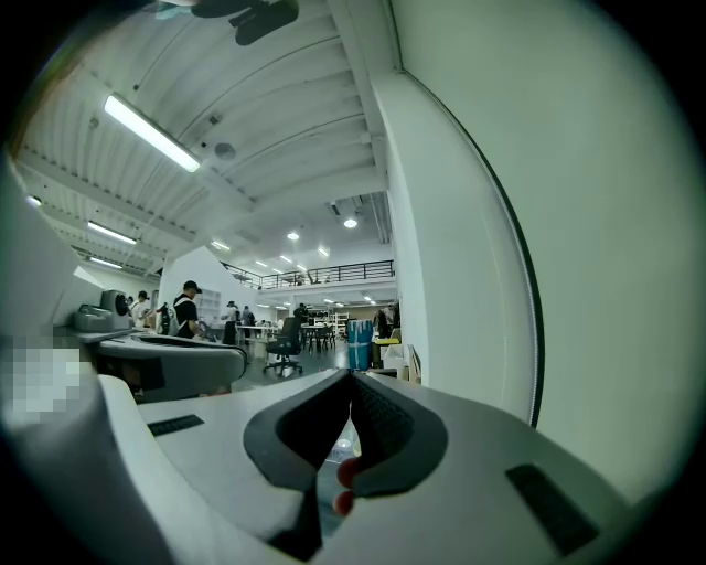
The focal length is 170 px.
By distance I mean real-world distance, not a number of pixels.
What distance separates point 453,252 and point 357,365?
282.2cm

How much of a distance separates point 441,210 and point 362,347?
2765mm

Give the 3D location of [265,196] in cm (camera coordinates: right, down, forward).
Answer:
(-125.2, -124.6, 205.4)

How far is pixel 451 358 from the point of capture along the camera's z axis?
0.880 feet

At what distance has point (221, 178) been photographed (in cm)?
155.2

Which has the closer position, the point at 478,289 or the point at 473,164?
the point at 478,289

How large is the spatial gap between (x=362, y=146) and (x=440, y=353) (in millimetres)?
2000

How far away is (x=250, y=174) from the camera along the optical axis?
164.3 cm

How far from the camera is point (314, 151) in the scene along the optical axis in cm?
149.5

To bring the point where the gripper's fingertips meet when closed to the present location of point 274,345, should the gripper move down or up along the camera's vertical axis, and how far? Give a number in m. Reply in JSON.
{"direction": "down", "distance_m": 1.019}

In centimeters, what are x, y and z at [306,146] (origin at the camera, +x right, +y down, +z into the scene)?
(-48.8, -144.8, 141.0)

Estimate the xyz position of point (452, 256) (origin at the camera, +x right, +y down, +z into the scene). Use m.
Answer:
(0.208, -0.056, 0.310)

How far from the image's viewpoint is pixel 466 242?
30.7 cm

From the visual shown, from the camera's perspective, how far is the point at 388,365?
1.485m

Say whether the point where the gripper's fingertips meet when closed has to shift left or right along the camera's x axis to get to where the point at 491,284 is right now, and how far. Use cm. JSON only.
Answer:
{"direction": "right", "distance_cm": 28.7}

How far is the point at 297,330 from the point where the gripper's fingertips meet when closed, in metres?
2.880

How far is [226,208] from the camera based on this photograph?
2097 mm

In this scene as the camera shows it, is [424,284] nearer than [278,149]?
Yes

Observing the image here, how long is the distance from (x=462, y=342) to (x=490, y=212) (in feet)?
0.995

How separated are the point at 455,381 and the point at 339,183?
2.129 m

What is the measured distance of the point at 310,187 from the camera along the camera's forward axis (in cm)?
189.9

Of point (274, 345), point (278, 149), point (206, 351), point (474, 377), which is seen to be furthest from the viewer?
point (274, 345)

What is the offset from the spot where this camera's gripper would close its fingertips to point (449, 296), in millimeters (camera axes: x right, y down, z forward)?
(197, -28, 189)

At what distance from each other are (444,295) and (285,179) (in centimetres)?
227.7

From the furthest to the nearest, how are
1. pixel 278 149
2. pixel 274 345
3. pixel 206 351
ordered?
pixel 274 345
pixel 278 149
pixel 206 351

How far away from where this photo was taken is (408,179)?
379mm

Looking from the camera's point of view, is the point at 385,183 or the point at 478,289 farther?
the point at 385,183
